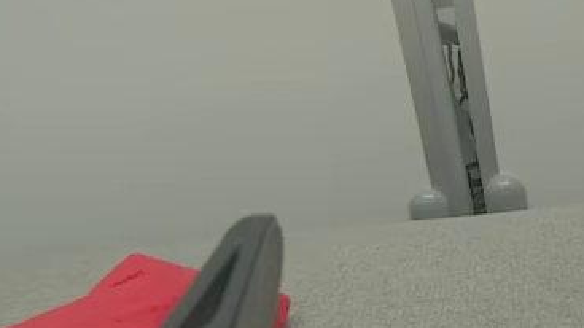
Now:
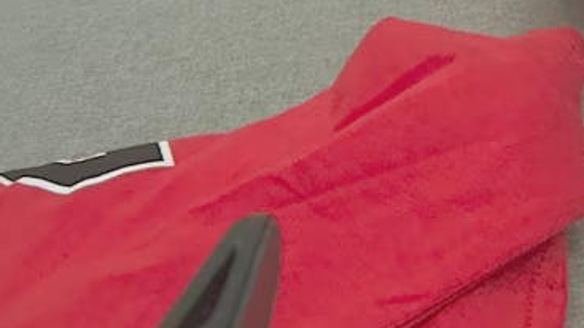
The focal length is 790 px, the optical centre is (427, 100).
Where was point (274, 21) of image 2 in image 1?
[406, 325]
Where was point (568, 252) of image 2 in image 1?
out of view
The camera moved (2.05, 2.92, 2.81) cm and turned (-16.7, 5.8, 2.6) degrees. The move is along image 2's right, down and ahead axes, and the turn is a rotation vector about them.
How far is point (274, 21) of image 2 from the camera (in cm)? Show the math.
Match in image 1: (406, 325)
Lens distortion: small
With the camera's turn undone = (406, 325) rotated by (16.7, -5.8, -2.6) degrees = (332, 92)
Parallax in y = 92 - 21 = 71 px
Pixels from centre = 92 - 100 = -8 px
Depth = (focal length * move down - pixels from centre * move ahead) / parallax = (790 * 2.92 - (-8) * 2.81) / 71 = (2306.8 - (-22.48)) / 71 = 2329.28 / 71 = 32.8 cm
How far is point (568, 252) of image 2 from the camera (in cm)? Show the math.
Match in image 1: out of view, so can't triangulate
Depth by eye: about 20.2 cm
